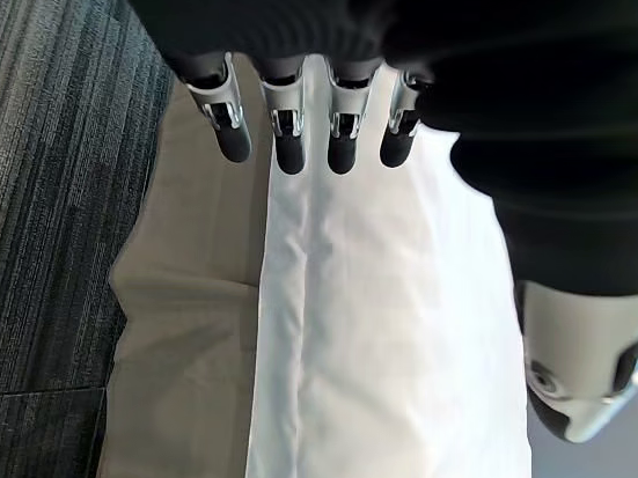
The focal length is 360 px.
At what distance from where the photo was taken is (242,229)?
32.6cm

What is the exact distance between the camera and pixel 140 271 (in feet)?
1.210

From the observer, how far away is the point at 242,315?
0.298 m

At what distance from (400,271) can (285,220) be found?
0.311 feet

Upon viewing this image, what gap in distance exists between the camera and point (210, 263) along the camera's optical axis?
333 mm

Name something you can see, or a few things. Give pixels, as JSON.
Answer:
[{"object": "duvet", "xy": [368, 342]}]

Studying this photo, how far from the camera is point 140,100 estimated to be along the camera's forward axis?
73.4cm

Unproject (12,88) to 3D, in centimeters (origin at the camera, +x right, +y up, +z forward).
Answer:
(-45.2, 22.2, 56.5)

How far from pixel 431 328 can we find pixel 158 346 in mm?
247

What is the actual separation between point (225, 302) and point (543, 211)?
28.4cm

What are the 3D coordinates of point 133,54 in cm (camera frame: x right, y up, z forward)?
(-35.4, 35.3, 72.7)

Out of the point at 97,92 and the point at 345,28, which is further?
the point at 97,92

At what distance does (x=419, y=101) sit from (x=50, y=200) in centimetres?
69.3

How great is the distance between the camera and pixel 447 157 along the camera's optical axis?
12.32 inches

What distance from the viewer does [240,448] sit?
27.0cm

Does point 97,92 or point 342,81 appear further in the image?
point 97,92

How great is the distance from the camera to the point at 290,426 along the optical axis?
0.786 feet

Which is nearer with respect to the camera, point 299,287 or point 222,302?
point 299,287
